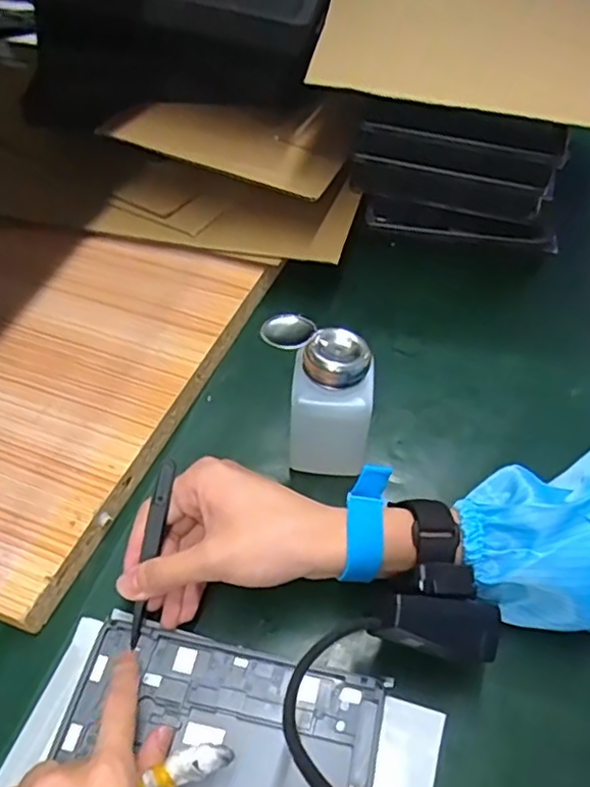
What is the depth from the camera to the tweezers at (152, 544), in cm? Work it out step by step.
Edge pixels: (167, 461), (134, 649)
Physical span across the view ~ 11.0 cm
Apparent span = sqrt((167 - 134)**2 + (649 - 461)**2) = 191 px
Focal length ~ 620 px
Depth = focal length * physical span / apparent span = 620 * 11.0 / 191 = 35.7 cm
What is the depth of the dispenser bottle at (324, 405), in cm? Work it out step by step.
Edge pixels: (300, 314), (336, 476)
Physical span across the view ~ 11.1 cm
Apparent span = sqrt((336 - 300)**2 + (476 - 314)**2) = 166 px
Depth = focal length * physical span / apparent span = 620 * 11.1 / 166 = 41.5 cm
